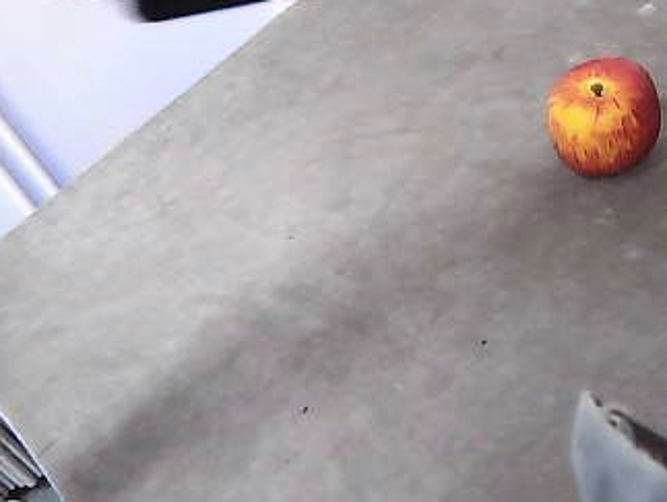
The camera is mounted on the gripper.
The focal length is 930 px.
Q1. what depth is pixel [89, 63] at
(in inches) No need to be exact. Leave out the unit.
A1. 62

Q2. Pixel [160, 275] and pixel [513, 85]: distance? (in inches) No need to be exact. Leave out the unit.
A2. 13

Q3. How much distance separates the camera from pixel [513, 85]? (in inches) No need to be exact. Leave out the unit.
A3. 29

